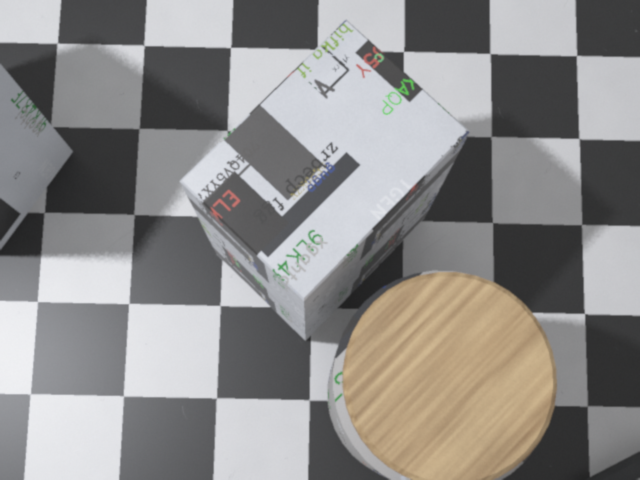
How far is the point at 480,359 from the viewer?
377 millimetres

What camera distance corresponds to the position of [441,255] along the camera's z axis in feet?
1.751

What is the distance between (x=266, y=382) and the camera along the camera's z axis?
1.705 ft

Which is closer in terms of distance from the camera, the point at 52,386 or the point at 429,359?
the point at 429,359

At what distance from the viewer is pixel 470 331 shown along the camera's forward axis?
379 millimetres

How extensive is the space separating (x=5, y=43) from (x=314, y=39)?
0.172 metres

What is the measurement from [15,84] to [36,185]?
0.317ft

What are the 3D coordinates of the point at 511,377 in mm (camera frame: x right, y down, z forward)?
(72, 52, 375)

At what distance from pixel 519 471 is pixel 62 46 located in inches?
13.27

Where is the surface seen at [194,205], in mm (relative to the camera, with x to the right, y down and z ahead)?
(-52, -14, 410)

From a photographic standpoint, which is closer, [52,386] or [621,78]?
[52,386]

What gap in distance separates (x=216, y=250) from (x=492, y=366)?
184 mm

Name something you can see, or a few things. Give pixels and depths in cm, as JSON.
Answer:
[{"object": "jar", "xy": [442, 380], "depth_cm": 37.5}]

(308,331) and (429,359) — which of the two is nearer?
(429,359)

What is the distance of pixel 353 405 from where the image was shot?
37.3cm

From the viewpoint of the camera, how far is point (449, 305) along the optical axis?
381 millimetres

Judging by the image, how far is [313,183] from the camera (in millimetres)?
379

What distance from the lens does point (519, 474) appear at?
20.15 inches
